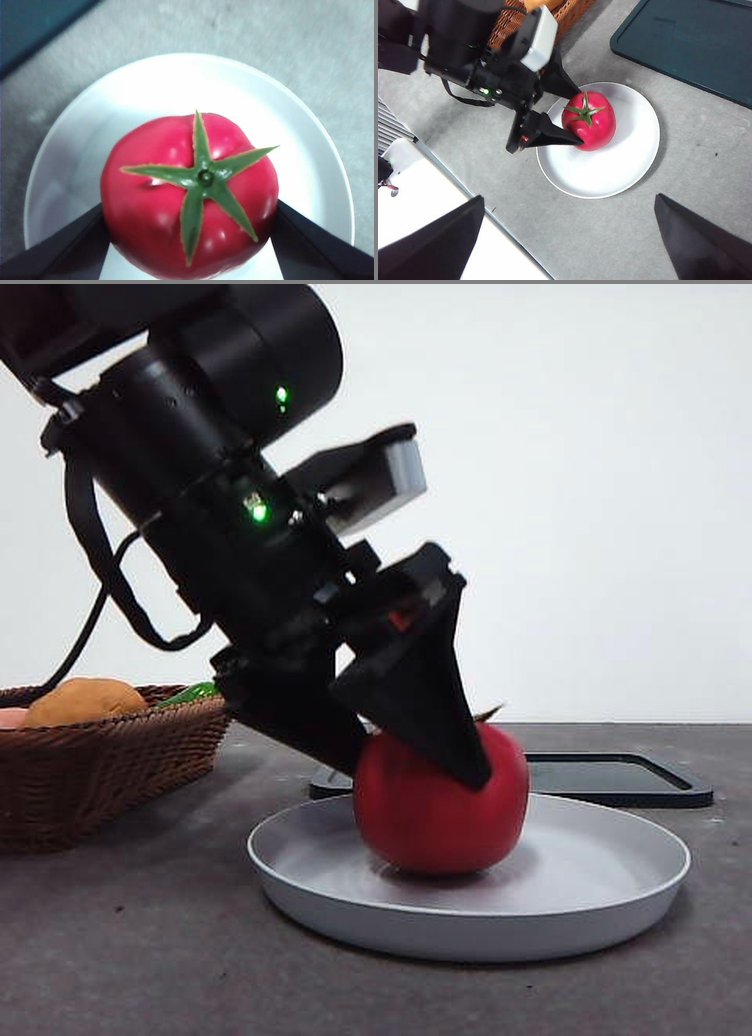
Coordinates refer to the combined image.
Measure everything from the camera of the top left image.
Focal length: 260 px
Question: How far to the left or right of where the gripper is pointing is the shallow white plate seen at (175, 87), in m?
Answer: 0.012 meters to the left

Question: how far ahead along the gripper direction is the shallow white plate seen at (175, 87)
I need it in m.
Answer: 0.084 meters

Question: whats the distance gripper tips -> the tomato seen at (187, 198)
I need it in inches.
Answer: 0.8 inches

